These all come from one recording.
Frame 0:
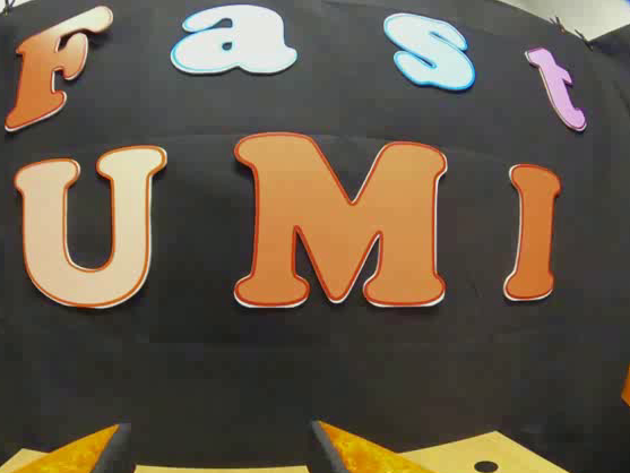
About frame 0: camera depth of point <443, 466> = 56.1cm
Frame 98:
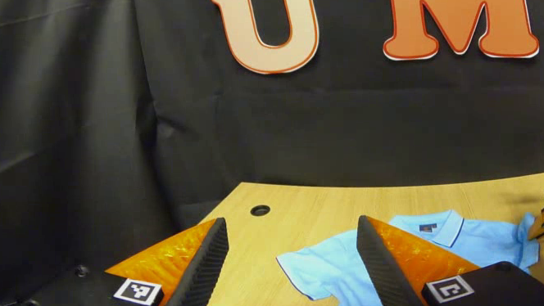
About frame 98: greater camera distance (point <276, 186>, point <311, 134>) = Point <276, 186>
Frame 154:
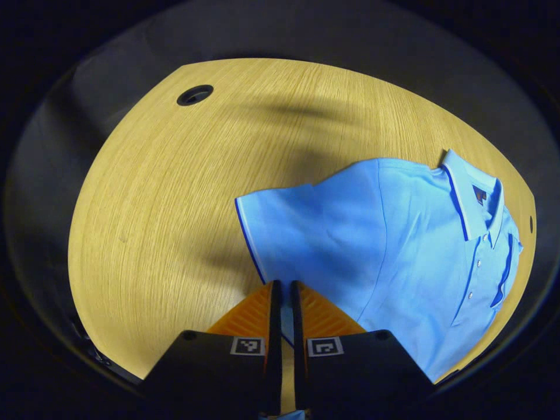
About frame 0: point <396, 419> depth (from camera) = 57.3cm
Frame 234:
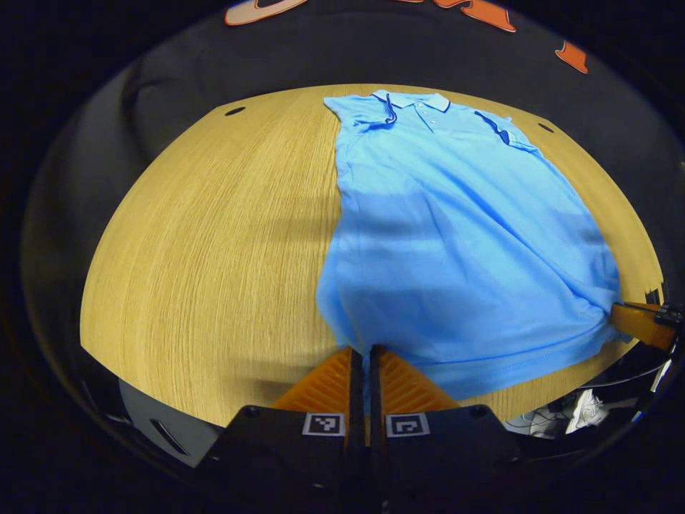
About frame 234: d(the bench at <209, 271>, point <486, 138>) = 42.5cm
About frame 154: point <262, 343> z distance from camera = 6.1cm
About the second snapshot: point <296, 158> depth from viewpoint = 70.3cm
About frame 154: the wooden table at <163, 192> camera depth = 16.2cm
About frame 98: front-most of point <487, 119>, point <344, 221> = Point <487, 119>
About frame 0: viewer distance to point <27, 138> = 50.6cm
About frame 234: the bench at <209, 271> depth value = 18.4cm
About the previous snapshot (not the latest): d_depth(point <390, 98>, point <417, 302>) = 6.4cm
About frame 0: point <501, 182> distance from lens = 65.9cm
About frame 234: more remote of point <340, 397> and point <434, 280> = Point <434, 280>
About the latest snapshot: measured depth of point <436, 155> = 23.1cm
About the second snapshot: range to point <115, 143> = 69.0cm
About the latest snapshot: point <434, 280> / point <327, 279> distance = 7.8cm
